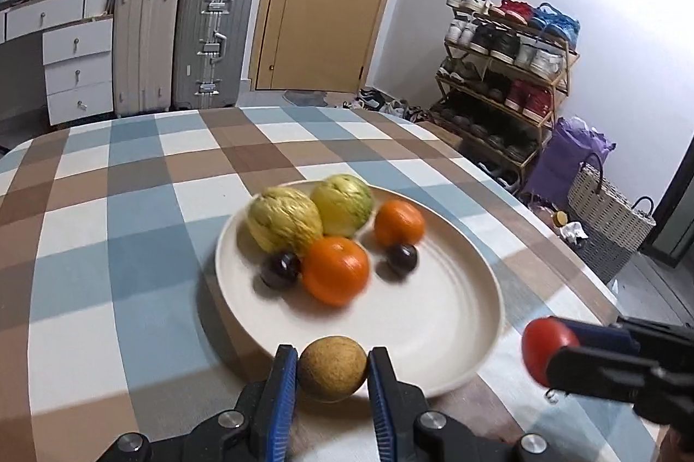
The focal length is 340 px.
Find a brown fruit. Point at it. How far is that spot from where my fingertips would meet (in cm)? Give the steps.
Where the fingertips would meet: at (331, 355), depth ≈ 13.1 cm
Brown fruit: at (331, 367), depth ≈ 11.3 cm
Ahead = object depth − fingertip depth = 11.3 − 13.1 = -1.8 cm
Right of the fingertips ≈ 0.0 cm
Down from the fingertips ≈ 0.0 cm
Distance = √(ahead² + right² + down²) = √((-1.8)² + 0.0² + 0.0²) = 1.8 cm
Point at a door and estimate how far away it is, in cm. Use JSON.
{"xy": [325, 9], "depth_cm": 181.7}
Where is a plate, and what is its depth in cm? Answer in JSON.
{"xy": [450, 320], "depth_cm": 22.9}
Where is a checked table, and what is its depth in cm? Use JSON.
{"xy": [68, 254], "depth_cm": 19.7}
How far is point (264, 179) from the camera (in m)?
0.321
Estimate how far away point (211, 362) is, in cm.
17.2
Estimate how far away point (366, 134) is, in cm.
47.7
